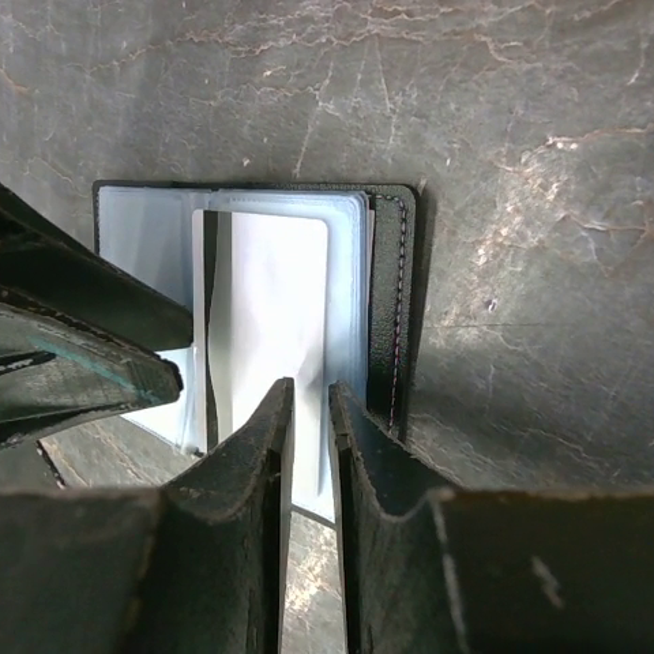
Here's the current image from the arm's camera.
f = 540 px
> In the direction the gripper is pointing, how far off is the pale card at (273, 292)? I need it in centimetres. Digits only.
2.7
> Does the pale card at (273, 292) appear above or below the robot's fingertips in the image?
above
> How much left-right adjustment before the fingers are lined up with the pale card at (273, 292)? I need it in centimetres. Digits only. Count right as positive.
-1.1
